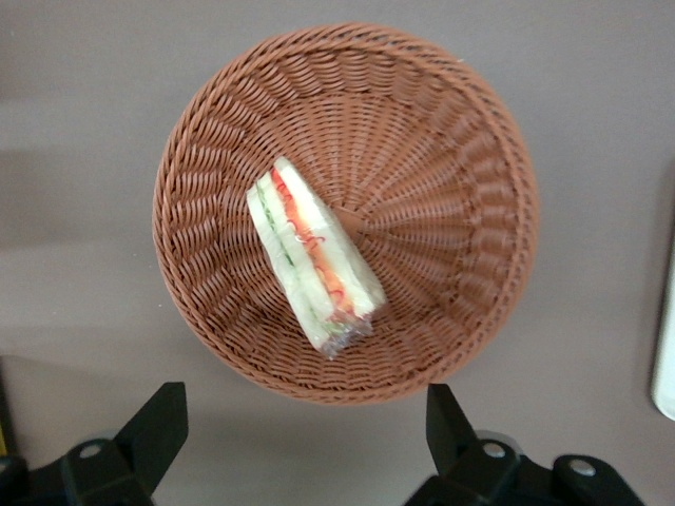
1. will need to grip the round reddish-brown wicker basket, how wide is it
28.9 cm
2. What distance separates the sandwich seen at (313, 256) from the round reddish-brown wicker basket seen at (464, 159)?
15.3 cm
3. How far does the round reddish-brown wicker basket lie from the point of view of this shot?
33.0 cm
